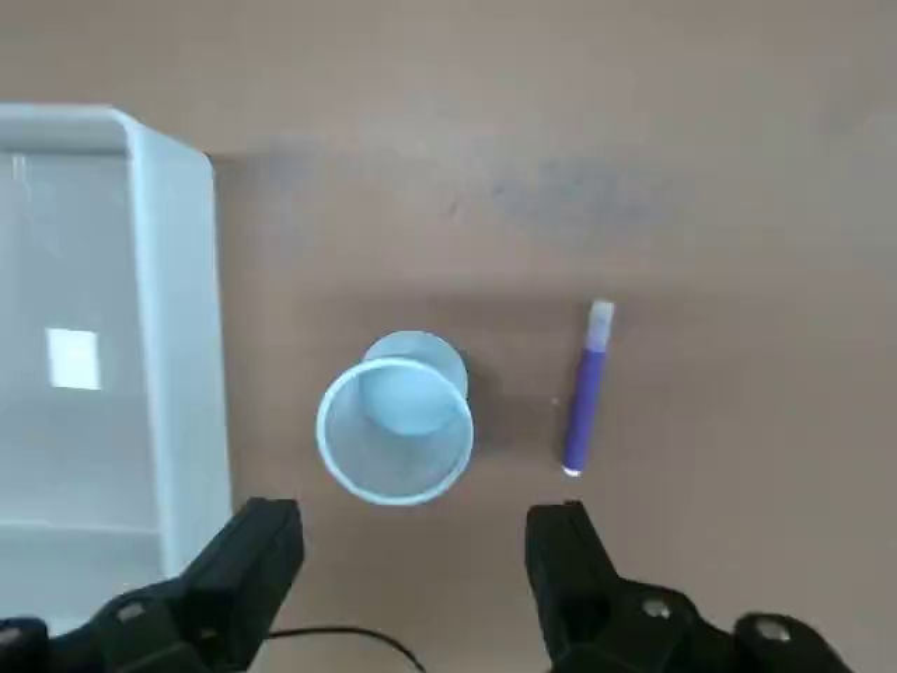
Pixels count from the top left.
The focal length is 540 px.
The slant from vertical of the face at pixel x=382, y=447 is 4°.
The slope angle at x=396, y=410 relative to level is 4°.
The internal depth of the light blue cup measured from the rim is 87 millimeters.
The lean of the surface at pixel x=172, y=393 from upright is 5°.
